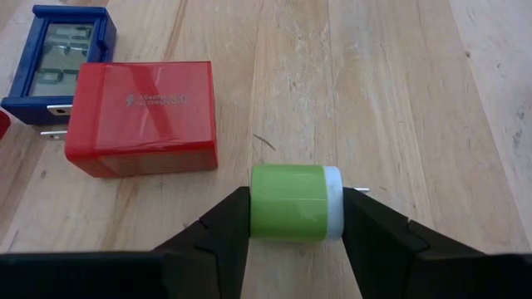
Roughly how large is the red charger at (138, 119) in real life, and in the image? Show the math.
Real size: about 5.4 cm
Edges: (70, 120), (214, 118)
Size in the image = sqrt((214 - 70)^2 + (120 - 118)^2) = 144 px
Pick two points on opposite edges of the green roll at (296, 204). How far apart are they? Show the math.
Real size: about 2.9 cm
Edges: (296, 165), (296, 241)
Size in the image = 241 - 165 = 76 px
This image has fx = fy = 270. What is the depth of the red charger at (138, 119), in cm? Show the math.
Depth = focal length * real size / size in the image = 270 * 5.4 / 144 = 10.1 cm
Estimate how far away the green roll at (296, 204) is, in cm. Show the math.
Depth = focal length * real size / size in the image = 270 * 2.9 / 76 = 10.3 cm
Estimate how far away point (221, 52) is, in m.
0.157
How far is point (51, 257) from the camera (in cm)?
3.5
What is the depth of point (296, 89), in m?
0.152
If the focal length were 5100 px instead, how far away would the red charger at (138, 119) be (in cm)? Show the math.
Depth = focal length * real size / size in the image = 5100 * 5.4 / 144 = 191.2 cm
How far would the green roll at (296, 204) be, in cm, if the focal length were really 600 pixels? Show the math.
Depth = focal length * real size / size in the image = 600 * 2.9 / 76 = 22.9 cm
